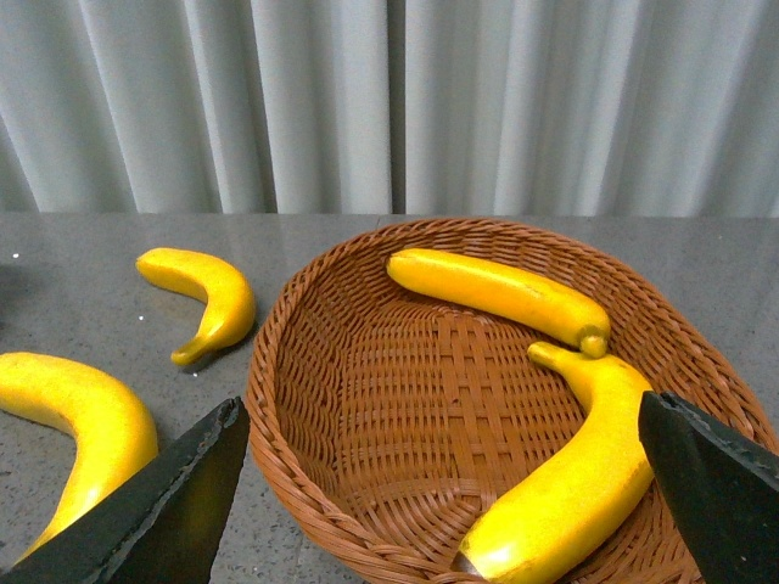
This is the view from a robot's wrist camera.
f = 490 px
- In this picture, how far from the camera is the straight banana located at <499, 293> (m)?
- I'd estimate 0.37 metres.
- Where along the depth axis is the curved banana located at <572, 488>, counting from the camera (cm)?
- Estimated at 21 centimetres.
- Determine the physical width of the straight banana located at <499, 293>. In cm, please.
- It measures about 4 centimetres.
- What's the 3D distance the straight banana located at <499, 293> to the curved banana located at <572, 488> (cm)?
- About 18 centimetres apart.
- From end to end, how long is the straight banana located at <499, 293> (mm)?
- My estimate is 175 millimetres.
